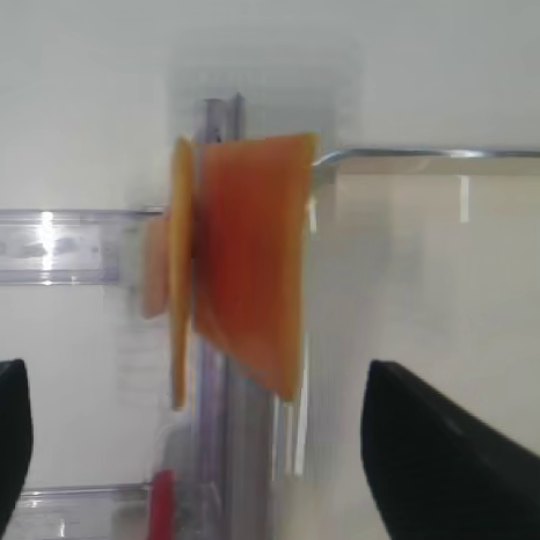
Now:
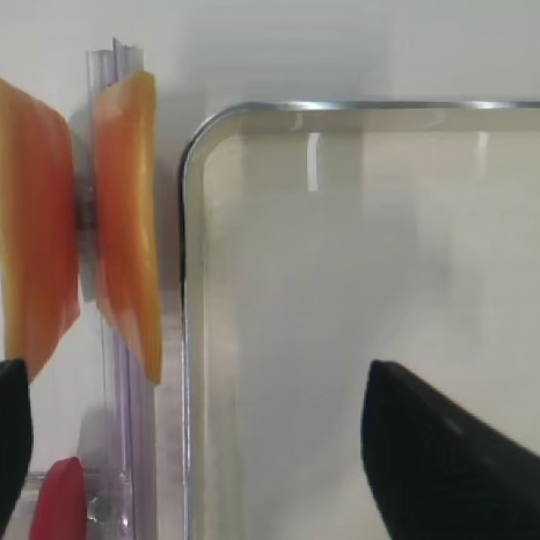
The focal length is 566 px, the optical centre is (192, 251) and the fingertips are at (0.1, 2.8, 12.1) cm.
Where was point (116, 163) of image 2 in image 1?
[261, 209]
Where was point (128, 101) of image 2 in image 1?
[284, 156]
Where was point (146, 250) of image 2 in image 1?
[296, 285]
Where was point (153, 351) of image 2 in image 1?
[294, 371]
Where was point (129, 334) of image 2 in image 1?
[252, 356]
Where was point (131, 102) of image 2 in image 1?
[289, 157]
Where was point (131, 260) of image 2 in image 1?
[278, 292]
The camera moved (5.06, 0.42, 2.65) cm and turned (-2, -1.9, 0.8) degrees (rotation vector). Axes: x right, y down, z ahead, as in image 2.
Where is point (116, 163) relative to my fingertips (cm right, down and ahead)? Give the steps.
Match in image 1: (261, 209)
Lens distortion: small
Corrected for the turn = (261, 209) rotated by (2, 1.9, -0.8) degrees = (280, 188)
Parallax in x = 280 - 116 = 164 px
Pixels from centre = 280 - 192 = 88 px
Depth = (focal length · move right - pixels from centre · move ahead) / parallax = (566 · 5.06 - 88 · 2.65) / 164 = (2863.96 - 233.2) / 164 = 2630.76 / 164 = 16.0 cm
Right of the camera = (x - centre x) · depth / focal length = (116 - 192) · 16.0 / 566 = -2.1 cm
Down from the camera = (y - centre y) · depth / focal length = (163 - 251) · 16.0 / 566 = -2.5 cm
From the fingertips = (right, down, depth) - fingertips = (-2.1, -2.5, 16.0) - (0.1, 2.8, 12.1) = (-2.2, -5.3, 3.9) cm
Is that point where the fingertips would close? no
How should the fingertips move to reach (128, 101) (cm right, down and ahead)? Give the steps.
Match in image 1: (284, 156)
Lens distortion: small
Corrected for the turn = (284, 156) rotated by (2, 1.9, -0.8) degrees = (303, 133)
Parallax in x = 303 - 128 = 175 px
Pixels from centre = 303 - 192 = 111 px
Depth = (focal length · move right - pixels from centre · move ahead) / parallax = (566 · 5.06 - 111 · 2.65) / 175 = (2863.96 - 294.15) / 175 = 2569.81 / 175 = 14.7 cm
Right of the camera = (x - centre x) · depth / focal length = (128 - 192) · 14.7 / 566 = -1.7 cm
Down from the camera = (y - centre y) · depth / focal length = (101 - 251) · 14.7 / 566 = -3.9 cm
From the fingertips = (right, down, depth) - fingertips = (-1.7, -3.9, 14.7) - (0.1, 2.8, 12.1) = (-1.8, -6.7, 2.6) cm
Is that point where the fingertips would close? no
